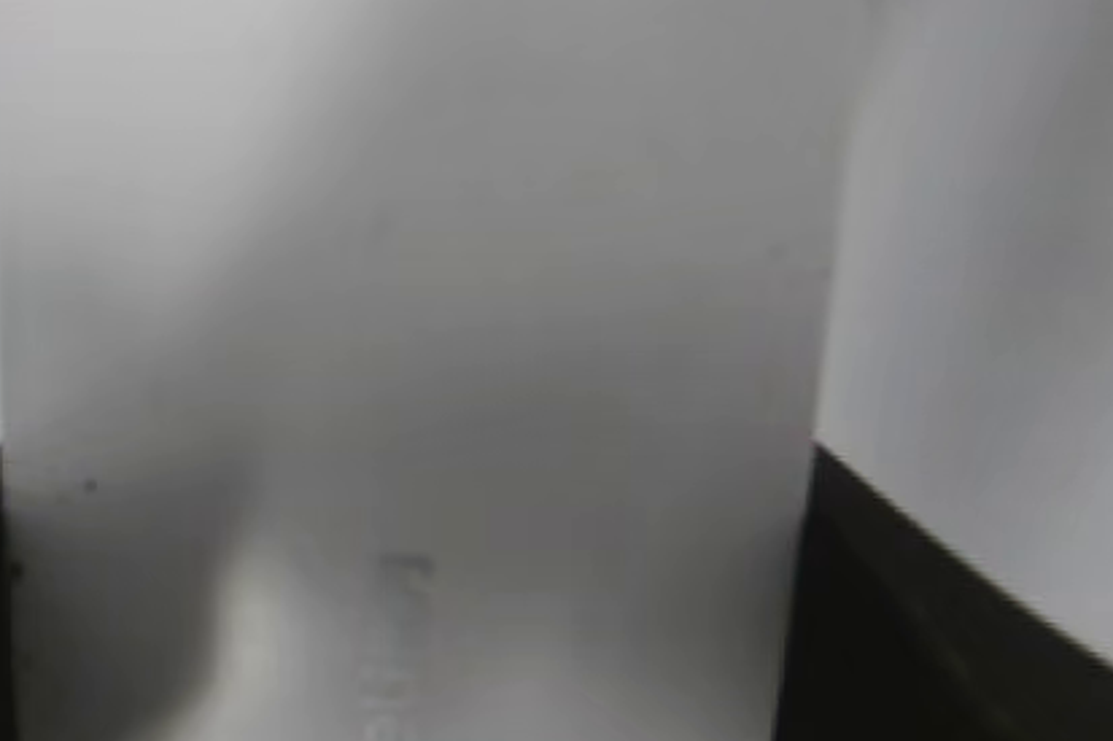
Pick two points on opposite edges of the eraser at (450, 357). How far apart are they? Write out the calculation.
Physical size ≈ 6.0 cm
Endpoints: (4, 357), (820, 357)
Size in the image = 820 - 4 = 816 px
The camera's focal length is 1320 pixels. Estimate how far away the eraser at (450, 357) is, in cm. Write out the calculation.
Depth = focal length * physical size / size in the image = 1320 * 6.0 / 816 = 9.7 cm
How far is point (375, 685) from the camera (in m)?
0.100
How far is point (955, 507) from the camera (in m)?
0.223
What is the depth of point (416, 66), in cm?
9.3
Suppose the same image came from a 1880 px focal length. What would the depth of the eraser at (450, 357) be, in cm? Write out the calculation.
Depth = focal length * physical size / size in the image = 1880 * 6.0 / 816 = 13.8 cm
